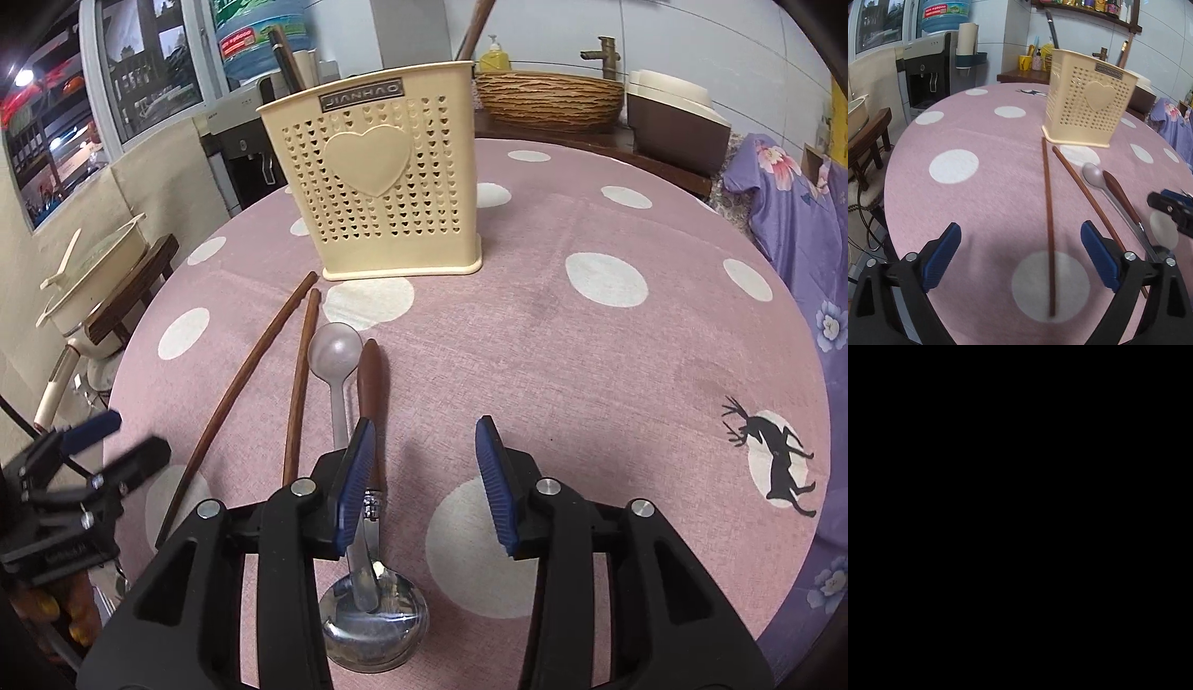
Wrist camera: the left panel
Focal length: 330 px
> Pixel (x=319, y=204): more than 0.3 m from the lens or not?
No
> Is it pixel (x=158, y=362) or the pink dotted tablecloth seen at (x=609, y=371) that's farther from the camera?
Pixel (x=158, y=362)
